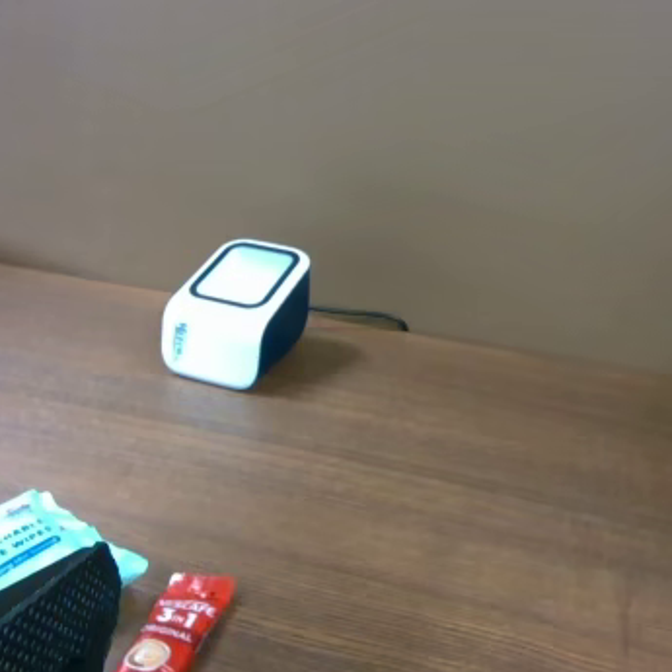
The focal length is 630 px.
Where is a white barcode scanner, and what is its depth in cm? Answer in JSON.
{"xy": [236, 312], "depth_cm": 49.5}
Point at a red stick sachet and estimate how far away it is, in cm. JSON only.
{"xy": [191, 602], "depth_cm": 30.1}
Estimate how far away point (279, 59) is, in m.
0.565
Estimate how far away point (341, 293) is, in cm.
65.3
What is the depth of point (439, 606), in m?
0.329
